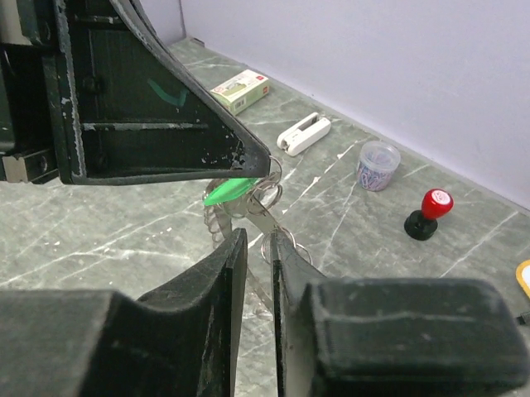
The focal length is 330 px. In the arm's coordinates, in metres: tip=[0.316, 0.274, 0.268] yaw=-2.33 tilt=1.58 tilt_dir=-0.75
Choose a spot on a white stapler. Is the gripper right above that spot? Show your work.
White stapler: pixel (296, 138)
Going straight down, the gripper lands at: (257, 365)
Offset right in the picture ≈ 0.053 m
Offset up in the picture ≈ 0.337 m
Picture right, in the arm's axes = (cos(yaw), sin(yaw)) = (cos(-2.33), sin(-2.33)) = (-0.688, -0.725)
Picture up, in the arm's axes = (-sin(yaw), cos(yaw)) = (0.725, -0.688)
Move = offset right × picture right + offset up × picture up = 0.053 × (-0.688, -0.725) + 0.337 × (0.725, -0.688) = (0.208, -0.270) m
New position = tip + move = (0.316, 0.274) + (0.208, -0.270) = (0.524, 0.004) m
Length of the move = √(0.208² + (-0.270)²) = 0.341 m
Lined up (within 0.02 m)? 0.341 ≥ 0.02, so no
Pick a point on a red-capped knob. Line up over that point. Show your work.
Red-capped knob: pixel (439, 203)
Going straight down, the gripper lands at: (257, 365)
Offset right in the picture ≈ 0.223 m
Offset up in the picture ≈ 0.175 m
Picture right, in the arm's axes = (cos(yaw), sin(yaw)) = (cos(-2.33), sin(-2.33)) = (-0.688, -0.725)
Picture up, in the arm's axes = (-sin(yaw), cos(yaw)) = (0.725, -0.688)
Move = offset right × picture right + offset up × picture up = 0.223 × (-0.688, -0.725) + 0.175 × (0.725, -0.688) = (-0.027, -0.282) m
New position = tip + move = (0.316, 0.274) + (-0.027, -0.282) = (0.289, -0.008) m
Length of the move = √((-0.027)² + (-0.282)²) = 0.283 m
Lined up already (within 0.02 m)? 0.283 ≥ 0.02, so no
